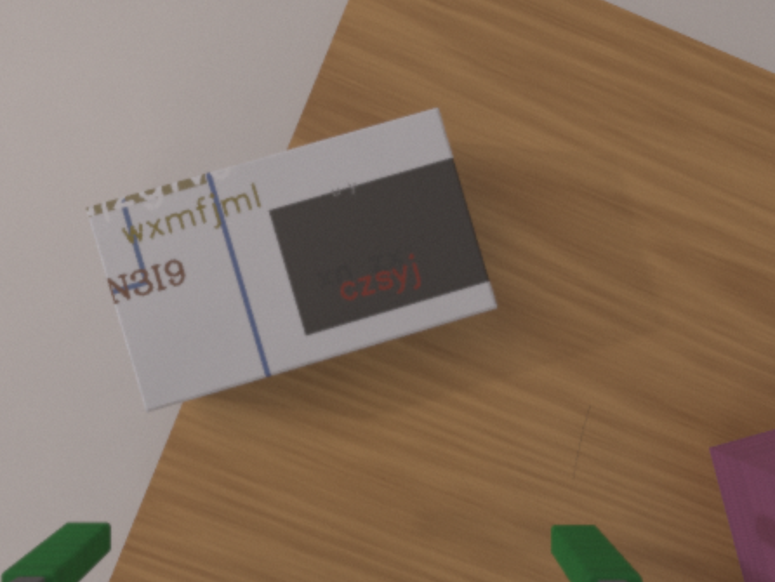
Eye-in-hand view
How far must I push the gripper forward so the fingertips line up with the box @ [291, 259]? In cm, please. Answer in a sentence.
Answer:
Along where the gripper points, the separation between its tips and the box @ [291, 259] is 1.7 cm.
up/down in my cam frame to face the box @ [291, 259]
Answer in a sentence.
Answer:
In this camera frame, the fingers aim at the box @ [291, 259] once they move up.
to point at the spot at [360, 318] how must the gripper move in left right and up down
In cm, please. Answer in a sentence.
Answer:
Before approaching the spot at [360, 318], the arm must first move 0.6 cm to the right and 4.8 cm up.
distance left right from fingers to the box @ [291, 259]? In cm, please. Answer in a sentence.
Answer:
The lateral shift required before the jaws line up with the box @ [291, 259] is 1.1 cm to the left.
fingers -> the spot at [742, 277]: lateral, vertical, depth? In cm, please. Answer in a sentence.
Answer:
The gripper-frame move from the fingertips to the spot at [742, 277] is 12.6 cm to the right, 5.9 cm up and 5.3 cm forward.
